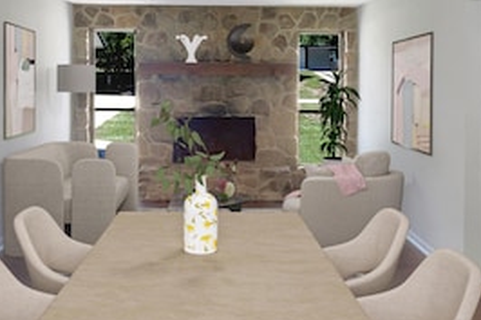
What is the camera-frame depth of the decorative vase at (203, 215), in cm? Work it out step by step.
Edges: (201, 176), (200, 255)
Physical span across the view ≈ 29.3 cm
Span in the image = √((201 - 200)² + (255 - 176)²) = 79 px
Focal length ≈ 760 px
Depth = focal length · physical span / span in the image = 760 · 29.3 / 79 = 281.9 cm
